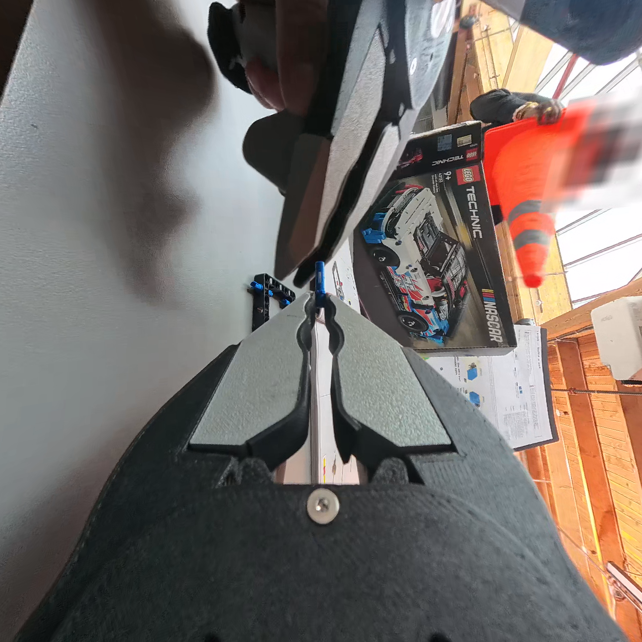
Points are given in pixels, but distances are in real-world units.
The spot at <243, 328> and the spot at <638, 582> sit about 261.6 inches from each other.
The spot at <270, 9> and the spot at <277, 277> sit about 5.0 inches from each other.
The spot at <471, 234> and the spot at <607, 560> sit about 254.3 inches from each other.
